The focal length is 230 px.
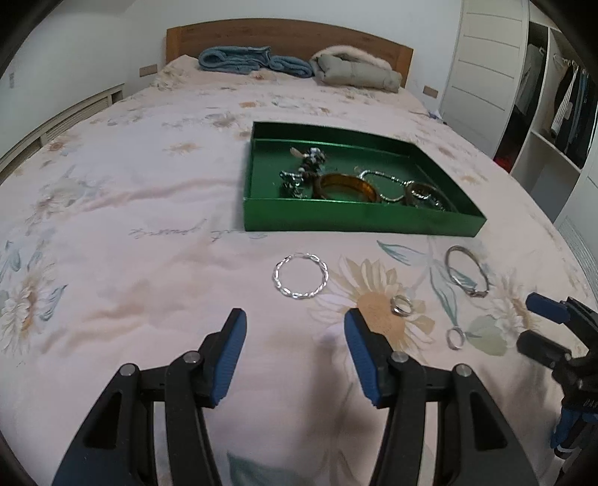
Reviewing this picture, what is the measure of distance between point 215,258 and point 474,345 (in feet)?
0.758

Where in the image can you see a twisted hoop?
[300, 275]

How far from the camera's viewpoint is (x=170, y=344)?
0.124 m

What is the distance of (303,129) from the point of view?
0.336m

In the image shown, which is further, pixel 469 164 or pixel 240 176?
pixel 469 164

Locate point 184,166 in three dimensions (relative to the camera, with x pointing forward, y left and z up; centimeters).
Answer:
(27.4, 15.3, 11.8)

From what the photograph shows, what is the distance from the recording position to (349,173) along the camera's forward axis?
11.54 inches

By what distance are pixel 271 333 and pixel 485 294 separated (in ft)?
0.725

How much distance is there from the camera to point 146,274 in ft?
0.513

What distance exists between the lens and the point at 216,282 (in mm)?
161

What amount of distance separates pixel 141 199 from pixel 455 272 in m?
0.354

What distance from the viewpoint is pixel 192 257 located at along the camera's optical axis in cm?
17.3

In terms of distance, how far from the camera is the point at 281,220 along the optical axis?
193 mm

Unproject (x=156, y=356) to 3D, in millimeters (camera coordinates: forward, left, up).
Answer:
(116, 90, -67)

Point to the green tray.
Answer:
(359, 221)

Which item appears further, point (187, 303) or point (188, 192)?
point (188, 192)

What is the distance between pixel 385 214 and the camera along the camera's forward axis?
20.2 centimetres

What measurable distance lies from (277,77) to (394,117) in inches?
29.72

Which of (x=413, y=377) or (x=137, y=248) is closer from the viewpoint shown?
(x=413, y=377)

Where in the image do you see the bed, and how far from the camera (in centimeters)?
(131, 224), 19.1 centimeters

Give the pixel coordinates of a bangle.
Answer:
(465, 271)
